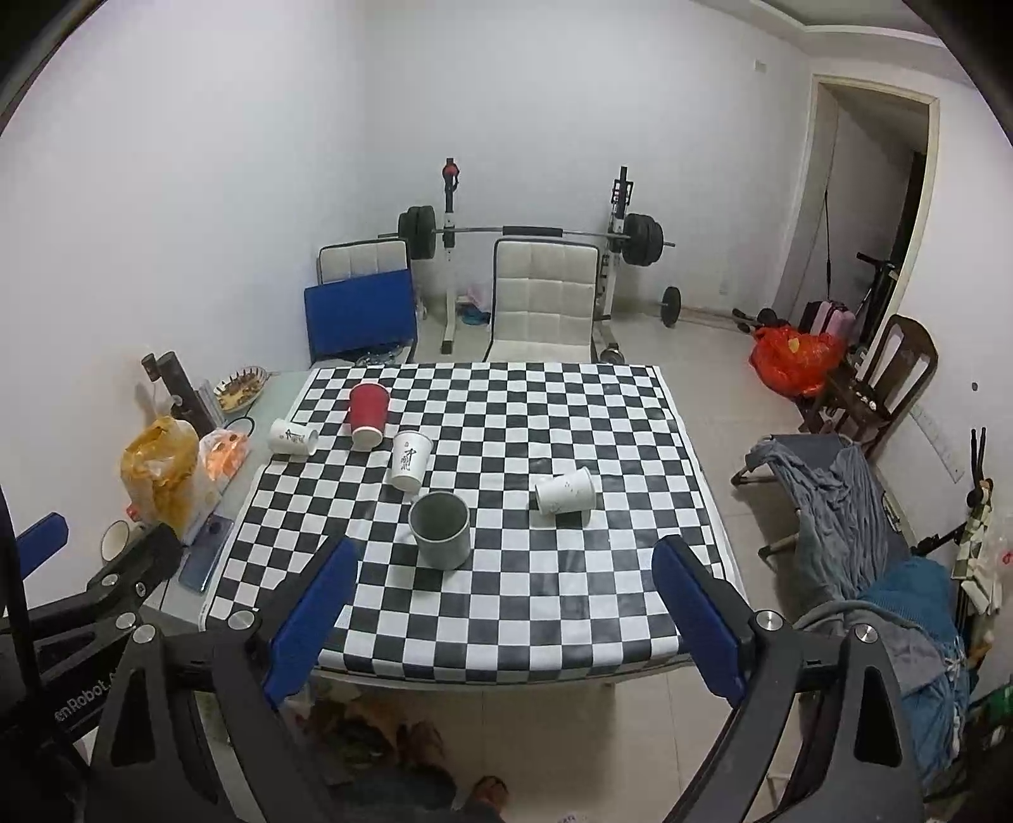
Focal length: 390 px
Switching this landscape shot to portrait by rotating it 90 degrees to the left, is the printed white cup near (410, 460) above or below the phone? above
If a sheet slid horizontally across the camera's lens and covered the white paper cup near (566, 490) before the printed white cup near (410, 460), which side did it come in from, left or right? right
If the two objects switched spots, which would shift left in the camera's view, the red cup near (369, 415) or the phone? the red cup
If this photo were mirrored left-to-right, would the red cup near (369, 415) appear on the left or right of the white paper cup near (566, 490)? right
If this photo were rotated 180 degrees, which would then sit nearer the bottom edge, the phone or the red cup near (369, 415)? the red cup
